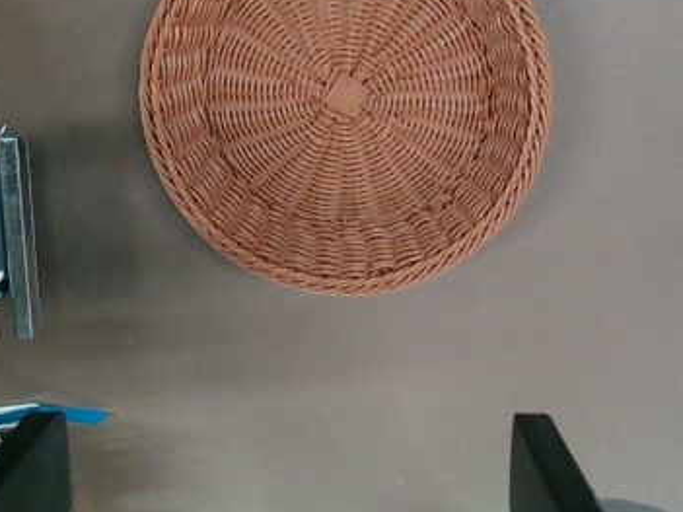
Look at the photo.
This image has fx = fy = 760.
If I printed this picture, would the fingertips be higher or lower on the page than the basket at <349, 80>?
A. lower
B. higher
A
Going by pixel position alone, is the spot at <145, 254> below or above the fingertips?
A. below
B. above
B
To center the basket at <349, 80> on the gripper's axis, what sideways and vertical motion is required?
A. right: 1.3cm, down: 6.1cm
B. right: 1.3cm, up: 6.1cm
B
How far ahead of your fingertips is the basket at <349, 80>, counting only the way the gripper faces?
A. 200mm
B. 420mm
B
